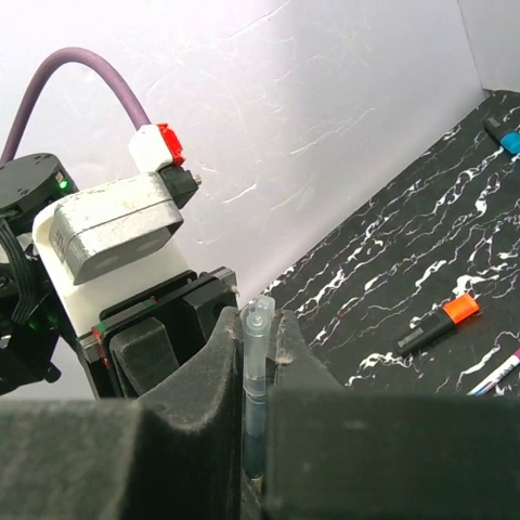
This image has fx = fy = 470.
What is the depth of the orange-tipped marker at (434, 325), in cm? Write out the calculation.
Real size ≈ 10.7 cm
Edges: (399, 350), (475, 299)
Size in pixels = √((475 − 399)² + (350 − 299)²) = 92 px
Distance = focal length × real size ÷ size in pixels = 470 × 10.7 ÷ 92 = 54.7 cm
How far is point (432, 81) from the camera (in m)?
0.794
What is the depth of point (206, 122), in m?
0.651
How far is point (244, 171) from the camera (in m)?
0.705
